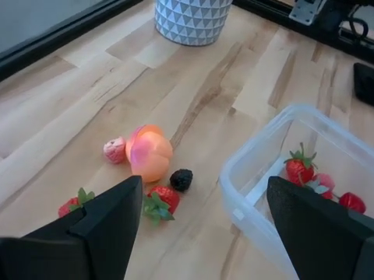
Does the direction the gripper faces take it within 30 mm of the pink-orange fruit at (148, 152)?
No.

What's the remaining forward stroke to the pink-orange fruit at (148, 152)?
15.2 cm.

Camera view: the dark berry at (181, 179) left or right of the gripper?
Left.

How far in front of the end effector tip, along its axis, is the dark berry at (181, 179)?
15.6 cm.

